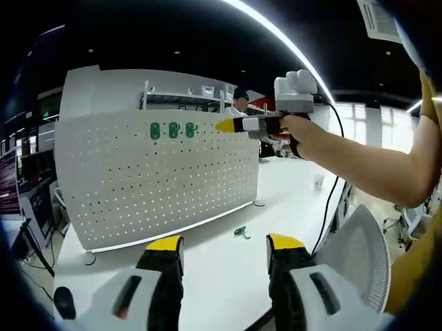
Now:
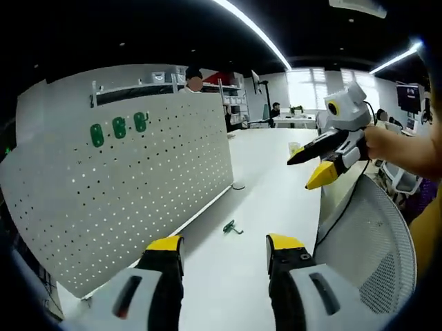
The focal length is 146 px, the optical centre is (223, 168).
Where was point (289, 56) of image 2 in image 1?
[333, 88]
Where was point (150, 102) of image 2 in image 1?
[200, 116]
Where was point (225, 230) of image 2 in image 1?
[236, 233]
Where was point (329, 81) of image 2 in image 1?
[369, 118]
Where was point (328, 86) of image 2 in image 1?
[367, 124]
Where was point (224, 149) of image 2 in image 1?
[254, 168]
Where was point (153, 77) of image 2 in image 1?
[203, 90]
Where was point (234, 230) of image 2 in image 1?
[243, 235]
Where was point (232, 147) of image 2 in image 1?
[262, 169]
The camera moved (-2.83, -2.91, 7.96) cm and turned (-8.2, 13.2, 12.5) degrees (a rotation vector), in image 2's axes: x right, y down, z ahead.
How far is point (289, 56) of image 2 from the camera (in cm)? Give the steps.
In image 1: (333, 88)
Lens distortion: too large to triangulate
Estimated depth ≈ 329.7 cm
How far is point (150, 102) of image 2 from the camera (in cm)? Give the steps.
In image 1: (200, 116)
Lens distortion: too large to triangulate
Estimated depth ≈ 27.7 cm
